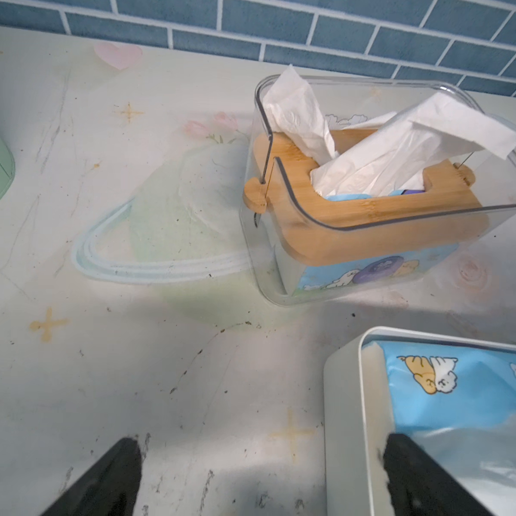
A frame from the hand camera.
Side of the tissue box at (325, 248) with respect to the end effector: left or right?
right
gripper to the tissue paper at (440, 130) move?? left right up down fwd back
right by 10 centimeters, up by 8 centimeters, forward by 12 centimeters
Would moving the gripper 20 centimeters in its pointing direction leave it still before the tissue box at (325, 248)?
no
